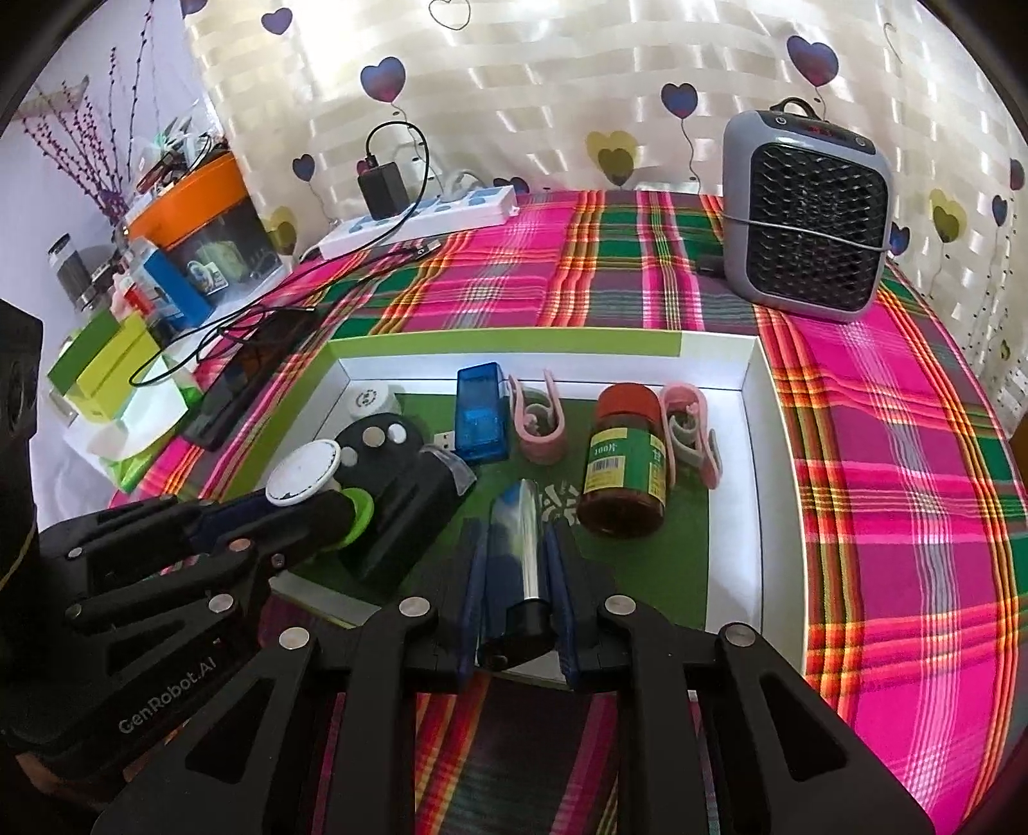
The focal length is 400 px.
1. Of the shiny silver bar at column 518, row 546 and the red cap at column 629, row 401, which one is farther from the camera? Answer in a sentence.
When the red cap at column 629, row 401 and the shiny silver bar at column 518, row 546 are compared by camera distance, the farther is the red cap.
2. Of the black block at column 412, row 508 and the blue USB stick at column 479, row 412, which one is farther from the camera? Answer in a sentence.
When the blue USB stick at column 479, row 412 and the black block at column 412, row 508 are compared by camera distance, the farther is the blue USB stick.
3. What depth would a depth sensor at the camera report for the grey fan heater at column 807, row 212? Answer in a sentence.
The grey fan heater at column 807, row 212 is at a depth of 15.2 centimetres.
4. What's the grasp width for the blue USB stick at column 479, row 412? Answer in a sentence.
To fit around the blue USB stick at column 479, row 412, the fingers should spread 2.5 centimetres.
5. I need the actual distance from the red cap at column 629, row 401 to the shallow white tray at column 749, row 386, not the on-screen one. Answer in a sentence.
The segment joining the red cap at column 629, row 401 and the shallow white tray at column 749, row 386 has a length of 6.8 centimetres.
